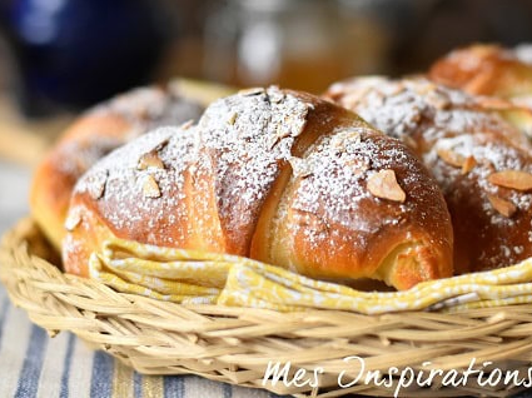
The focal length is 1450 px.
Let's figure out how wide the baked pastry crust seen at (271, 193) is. 5.9 centimeters.
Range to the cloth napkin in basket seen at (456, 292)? 47.9 centimeters.
